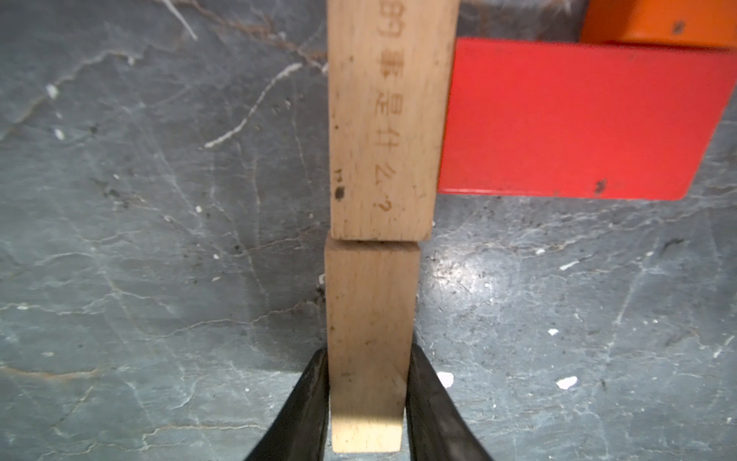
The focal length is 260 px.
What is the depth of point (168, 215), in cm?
7.5
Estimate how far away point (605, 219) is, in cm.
7.9
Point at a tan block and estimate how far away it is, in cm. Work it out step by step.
Pixel: (370, 319)
Edge pixels: (327, 343), (410, 349)
Span in the image = √((410 − 327)² + (349 − 343)²) = 83 px
Real span ≈ 2.5 cm
Distance from the camera = focal length × real span / span in the image = 260 × 2.5 / 83 = 7.8 cm
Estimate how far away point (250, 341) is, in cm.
9.1
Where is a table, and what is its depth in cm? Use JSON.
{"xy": [139, 239], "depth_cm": 7.7}
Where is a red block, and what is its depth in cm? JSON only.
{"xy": [559, 119], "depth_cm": 5.4}
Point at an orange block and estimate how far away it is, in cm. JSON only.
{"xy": [657, 19], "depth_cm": 4.9}
